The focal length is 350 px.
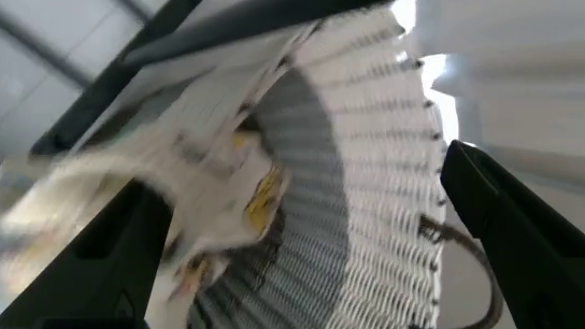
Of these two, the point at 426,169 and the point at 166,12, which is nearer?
the point at 426,169

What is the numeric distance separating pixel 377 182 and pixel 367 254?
11.1 cm

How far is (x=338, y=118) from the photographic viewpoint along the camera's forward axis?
0.430m

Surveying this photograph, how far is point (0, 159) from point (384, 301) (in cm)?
58.3

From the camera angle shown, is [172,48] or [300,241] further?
[300,241]

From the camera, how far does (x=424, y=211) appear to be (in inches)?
14.99

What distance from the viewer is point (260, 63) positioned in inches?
8.38

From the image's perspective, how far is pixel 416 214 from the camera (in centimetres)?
39.0

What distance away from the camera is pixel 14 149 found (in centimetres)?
50.5

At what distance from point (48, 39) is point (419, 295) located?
0.622 metres

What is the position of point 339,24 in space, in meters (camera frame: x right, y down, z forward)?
(0.042, -0.128, 0.312)

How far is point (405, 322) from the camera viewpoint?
418 millimetres

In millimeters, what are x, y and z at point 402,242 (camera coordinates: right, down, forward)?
(131, 93, 416)

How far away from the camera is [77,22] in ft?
1.699

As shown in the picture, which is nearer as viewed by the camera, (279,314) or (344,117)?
(344,117)

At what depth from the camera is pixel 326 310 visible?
51.3 cm

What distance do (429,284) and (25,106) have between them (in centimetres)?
60.6

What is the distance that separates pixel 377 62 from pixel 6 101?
52.1cm

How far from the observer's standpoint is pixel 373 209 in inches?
17.51

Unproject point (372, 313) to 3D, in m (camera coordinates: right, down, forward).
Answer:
(0.105, 0.197, 0.459)

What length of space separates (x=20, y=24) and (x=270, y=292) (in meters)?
0.560
